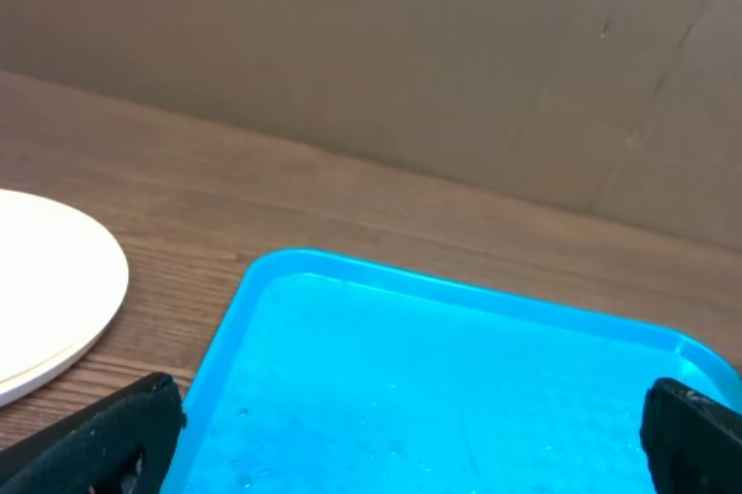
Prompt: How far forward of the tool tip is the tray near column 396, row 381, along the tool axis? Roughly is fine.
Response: Approx. 0.17 m.

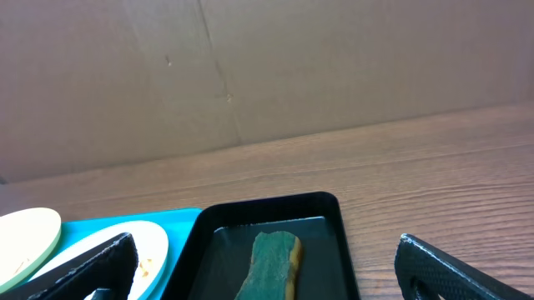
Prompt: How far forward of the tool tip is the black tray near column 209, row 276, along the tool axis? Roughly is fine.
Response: Approx. 0.15 m.

